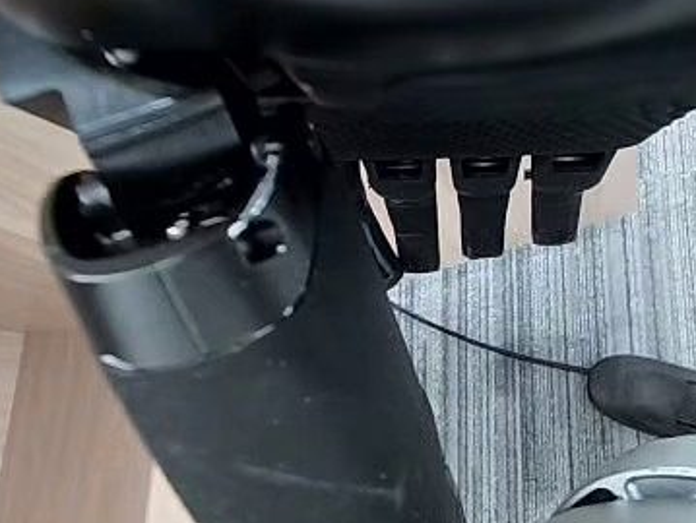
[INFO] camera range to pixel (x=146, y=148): 5.9cm
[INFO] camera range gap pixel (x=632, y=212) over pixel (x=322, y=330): 51.5cm
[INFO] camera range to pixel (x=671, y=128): 59.1cm
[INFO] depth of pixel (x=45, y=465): 65.7cm
